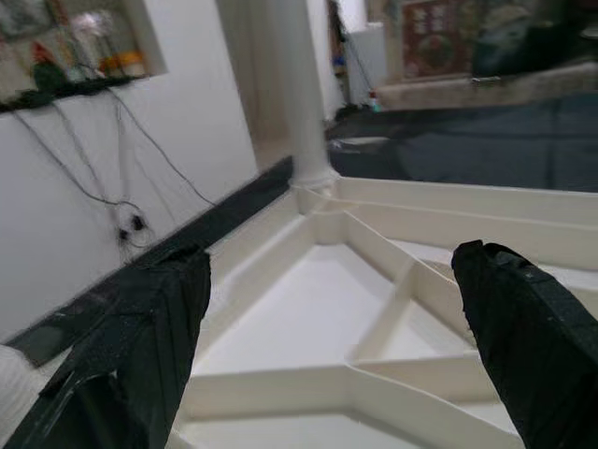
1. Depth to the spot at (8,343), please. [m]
0.276m
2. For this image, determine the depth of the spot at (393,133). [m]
0.531m
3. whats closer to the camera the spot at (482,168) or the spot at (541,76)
the spot at (482,168)
